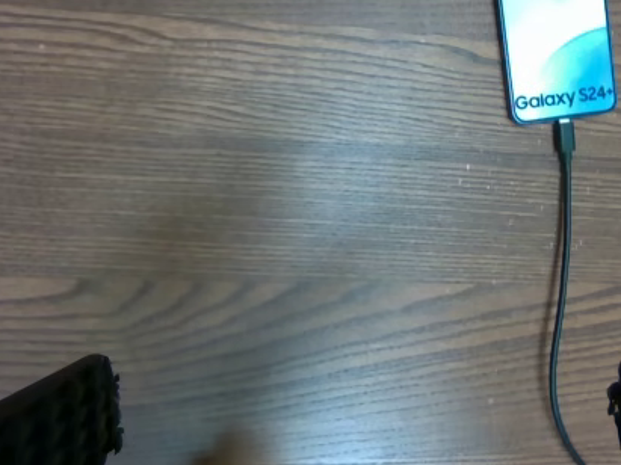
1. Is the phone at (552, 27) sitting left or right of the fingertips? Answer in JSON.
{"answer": "right"}
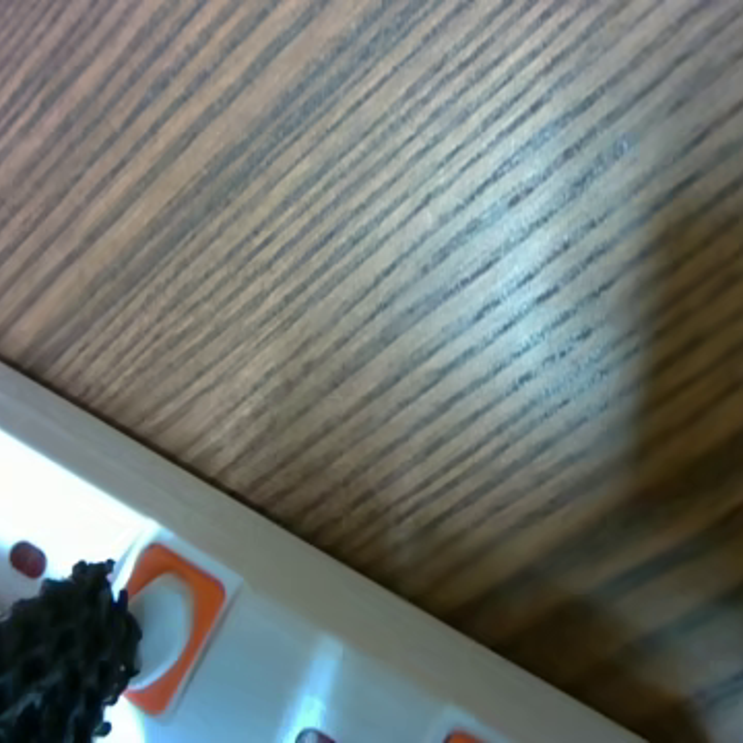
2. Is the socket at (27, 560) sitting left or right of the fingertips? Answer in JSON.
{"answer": "left"}
